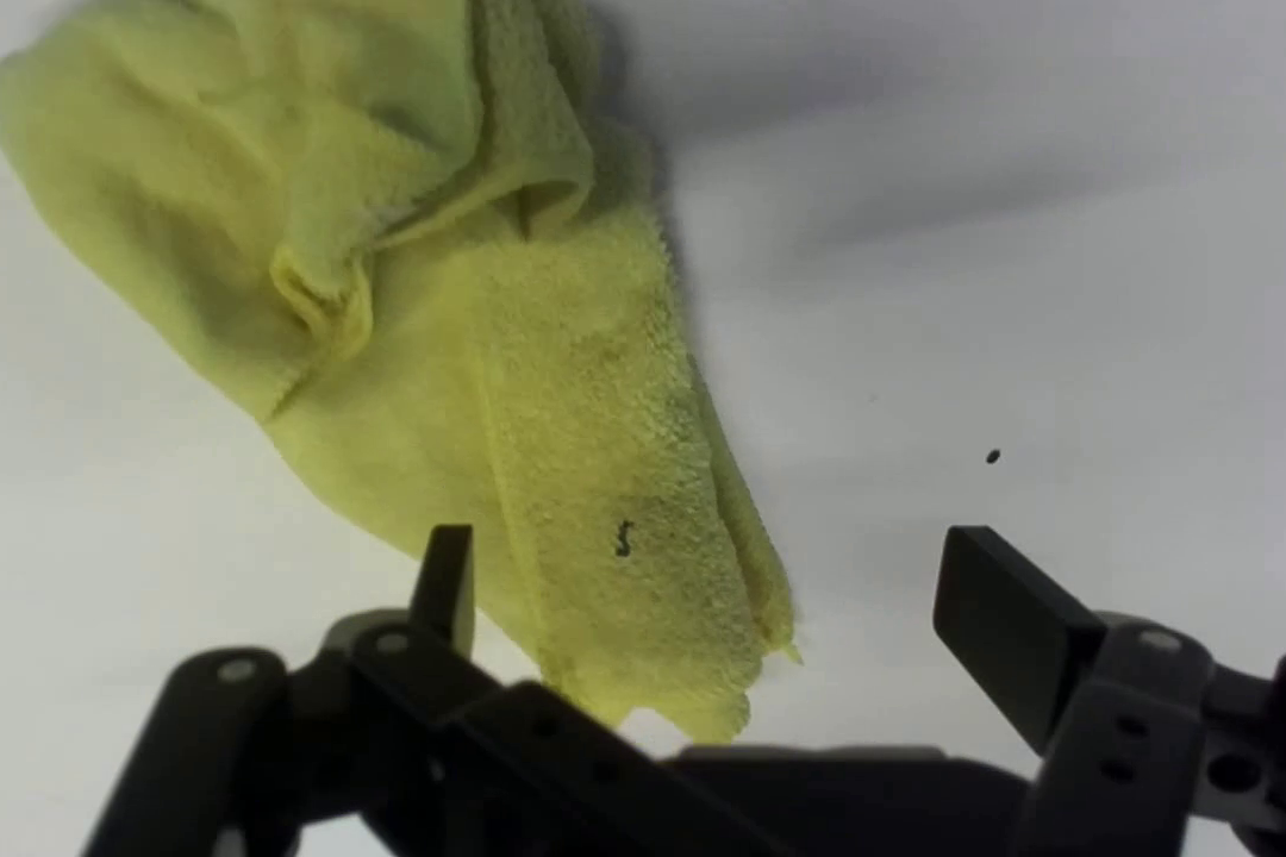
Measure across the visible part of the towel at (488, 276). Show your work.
True size ≈ 12.9 cm
Opposite edges: (294, 471), (630, 135)
Apparent size = √((630 − 294)² + (471 − 135)²) = 475 px
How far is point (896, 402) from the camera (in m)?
0.239
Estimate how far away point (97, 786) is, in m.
0.307
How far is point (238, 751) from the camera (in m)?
0.092
